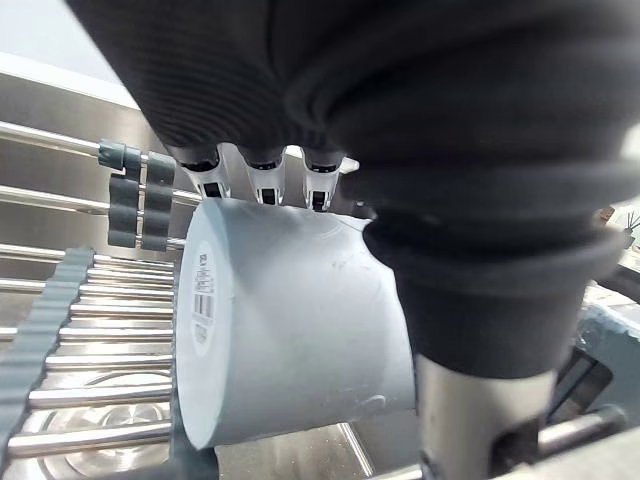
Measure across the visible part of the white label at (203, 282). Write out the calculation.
True size ≈ 4.1 cm
Edge pixels: (203, 241), (203, 354)
Size in the image = 354 - 241 = 113 px
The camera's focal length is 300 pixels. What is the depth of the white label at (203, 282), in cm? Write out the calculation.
Distance = focal length · true size / size in the image = 300 · 4.1 / 113 = 10.9 cm
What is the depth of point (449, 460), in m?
0.07
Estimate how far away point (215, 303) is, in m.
0.10
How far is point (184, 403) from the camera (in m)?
0.12
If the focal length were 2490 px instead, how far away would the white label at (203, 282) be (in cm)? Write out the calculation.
Distance = focal length · true size / size in the image = 2490 · 4.1 / 113 = 90.3 cm
